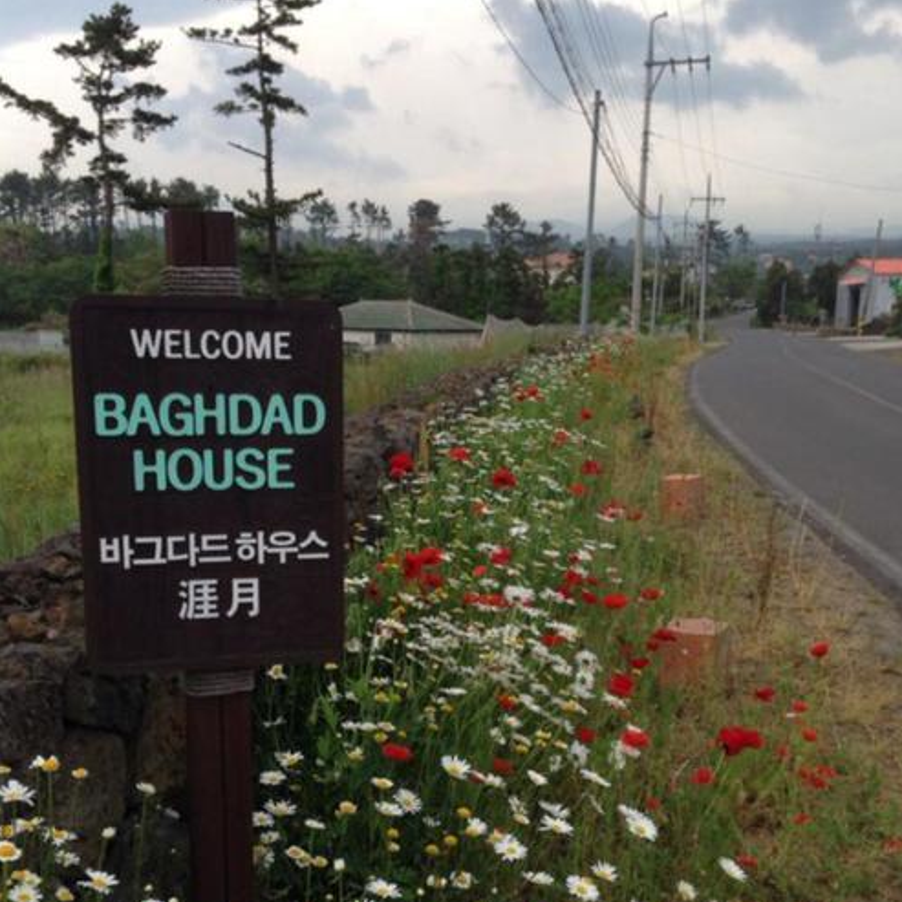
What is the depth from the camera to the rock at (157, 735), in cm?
294.9
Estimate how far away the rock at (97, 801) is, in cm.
268.6
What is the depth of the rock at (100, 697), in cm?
274.8
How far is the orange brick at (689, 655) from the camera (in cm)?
474.2
